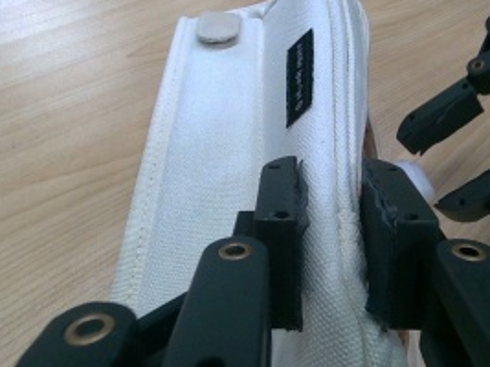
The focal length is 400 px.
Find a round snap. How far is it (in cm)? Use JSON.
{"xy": [217, 28], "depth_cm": 23.2}
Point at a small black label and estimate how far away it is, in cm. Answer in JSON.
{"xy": [300, 77], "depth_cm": 15.4}
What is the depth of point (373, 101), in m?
0.26
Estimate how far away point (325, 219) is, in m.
0.10
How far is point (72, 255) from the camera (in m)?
0.17
